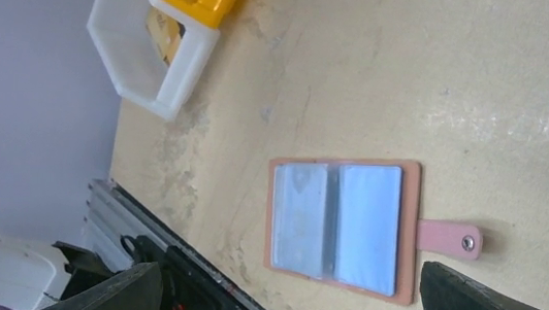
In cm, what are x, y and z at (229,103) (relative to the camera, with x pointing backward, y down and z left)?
(-49.4, -5.5, 4.8)

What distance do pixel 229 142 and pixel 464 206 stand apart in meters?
0.269

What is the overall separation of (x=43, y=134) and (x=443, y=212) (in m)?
0.605

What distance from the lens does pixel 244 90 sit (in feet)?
1.562

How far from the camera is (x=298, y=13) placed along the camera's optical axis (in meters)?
0.422

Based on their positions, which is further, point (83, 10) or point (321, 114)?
point (83, 10)

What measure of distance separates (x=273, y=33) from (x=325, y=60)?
78 millimetres

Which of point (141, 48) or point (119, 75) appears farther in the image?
point (141, 48)

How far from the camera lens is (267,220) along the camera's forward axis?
42.9cm

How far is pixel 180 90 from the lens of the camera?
1.664 ft

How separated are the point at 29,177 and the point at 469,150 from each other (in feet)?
2.107

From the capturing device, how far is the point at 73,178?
2.414 ft

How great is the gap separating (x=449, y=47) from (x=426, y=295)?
22.1 cm

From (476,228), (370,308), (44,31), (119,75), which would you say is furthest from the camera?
(44,31)

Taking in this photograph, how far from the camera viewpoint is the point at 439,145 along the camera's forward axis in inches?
12.09

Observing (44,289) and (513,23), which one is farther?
(44,289)

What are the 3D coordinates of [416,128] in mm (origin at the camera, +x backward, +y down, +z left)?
(-322, -19, -103)

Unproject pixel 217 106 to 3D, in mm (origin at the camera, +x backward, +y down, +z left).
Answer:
(-509, -53, 63)

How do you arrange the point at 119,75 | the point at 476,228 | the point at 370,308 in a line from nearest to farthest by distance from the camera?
the point at 476,228, the point at 370,308, the point at 119,75

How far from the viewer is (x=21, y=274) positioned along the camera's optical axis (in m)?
0.416

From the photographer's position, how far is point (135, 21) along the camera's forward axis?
23.96 inches

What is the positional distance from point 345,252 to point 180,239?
271mm

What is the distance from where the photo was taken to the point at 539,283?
25.2 cm
